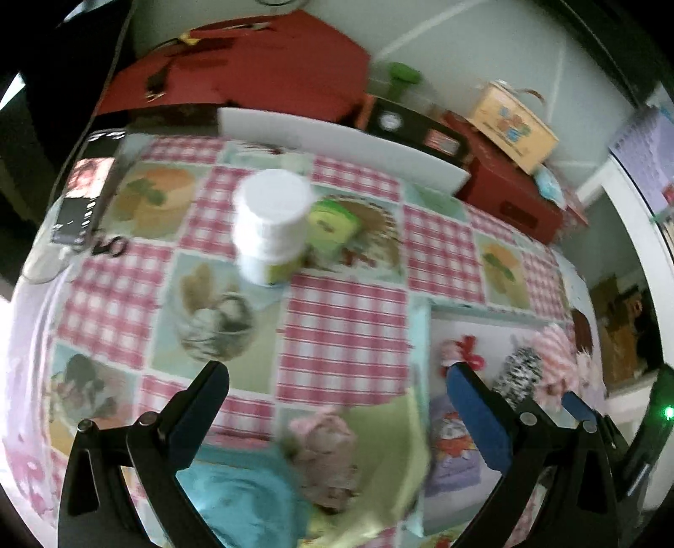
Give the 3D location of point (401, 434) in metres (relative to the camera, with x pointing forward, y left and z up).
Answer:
(0.205, -0.060, -0.131)

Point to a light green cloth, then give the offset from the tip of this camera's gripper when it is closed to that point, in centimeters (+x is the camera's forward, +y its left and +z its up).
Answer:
[379,455], offset (6.3, -3.9, -11.2)

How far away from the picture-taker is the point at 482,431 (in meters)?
0.071

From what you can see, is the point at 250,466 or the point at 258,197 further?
the point at 258,197

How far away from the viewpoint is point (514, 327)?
290 mm

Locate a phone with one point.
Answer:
[84, 198]

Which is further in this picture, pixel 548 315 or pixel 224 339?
pixel 548 315

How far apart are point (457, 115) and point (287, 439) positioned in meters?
0.714

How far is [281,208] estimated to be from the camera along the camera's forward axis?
0.496 ft

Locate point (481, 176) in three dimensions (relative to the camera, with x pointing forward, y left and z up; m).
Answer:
(0.395, -0.272, 0.212)

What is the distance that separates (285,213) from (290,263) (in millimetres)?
52

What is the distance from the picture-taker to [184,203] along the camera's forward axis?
0.239 meters

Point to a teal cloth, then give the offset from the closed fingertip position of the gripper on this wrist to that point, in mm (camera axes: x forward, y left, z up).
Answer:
[240, 498], offset (-39, 47, -68)

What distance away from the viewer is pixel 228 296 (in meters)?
0.222

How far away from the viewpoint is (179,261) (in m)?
0.217

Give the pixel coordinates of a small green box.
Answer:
(333, 224)

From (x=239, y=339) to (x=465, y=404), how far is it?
182mm

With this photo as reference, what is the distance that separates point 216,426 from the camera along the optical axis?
17.4cm

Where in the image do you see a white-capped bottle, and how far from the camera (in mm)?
[270, 228], 150 mm

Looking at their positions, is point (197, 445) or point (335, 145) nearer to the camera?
point (197, 445)

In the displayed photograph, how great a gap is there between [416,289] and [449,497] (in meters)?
0.234

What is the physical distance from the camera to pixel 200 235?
0.765ft
